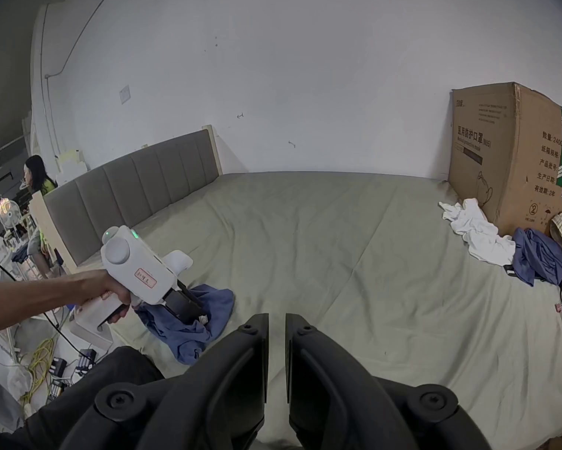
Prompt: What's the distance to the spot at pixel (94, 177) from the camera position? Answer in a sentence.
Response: The depth is 69.8 centimetres.

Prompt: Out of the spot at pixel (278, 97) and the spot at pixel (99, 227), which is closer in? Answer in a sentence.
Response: The closer one is the spot at pixel (99, 227).

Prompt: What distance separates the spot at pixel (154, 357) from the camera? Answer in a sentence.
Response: I'd say 31.6 centimetres.

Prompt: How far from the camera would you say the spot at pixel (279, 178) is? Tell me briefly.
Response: 119.6 centimetres, roughly.

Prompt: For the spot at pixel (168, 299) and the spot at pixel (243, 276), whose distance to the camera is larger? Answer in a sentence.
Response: The spot at pixel (243, 276) sits farther back.

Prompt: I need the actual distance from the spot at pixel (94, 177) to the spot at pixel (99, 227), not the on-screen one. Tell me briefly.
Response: Close to 23.4 centimetres.

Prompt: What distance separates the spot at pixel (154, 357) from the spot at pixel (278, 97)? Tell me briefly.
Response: ~131.0 centimetres

